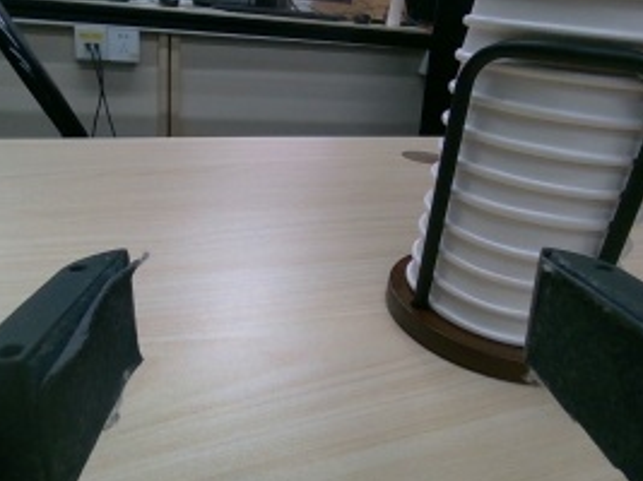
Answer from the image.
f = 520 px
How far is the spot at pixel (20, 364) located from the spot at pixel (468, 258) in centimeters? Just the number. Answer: 18.8
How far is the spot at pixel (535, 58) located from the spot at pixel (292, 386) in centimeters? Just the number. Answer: 14.6
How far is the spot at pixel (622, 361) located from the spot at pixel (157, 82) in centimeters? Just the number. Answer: 163.9
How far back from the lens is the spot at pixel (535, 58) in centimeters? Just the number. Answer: 18.4
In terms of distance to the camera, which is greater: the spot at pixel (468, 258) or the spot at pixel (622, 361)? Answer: spot at pixel (468, 258)
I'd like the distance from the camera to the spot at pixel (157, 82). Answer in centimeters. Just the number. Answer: 154.5
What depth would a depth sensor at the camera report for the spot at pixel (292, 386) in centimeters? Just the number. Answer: 20.1
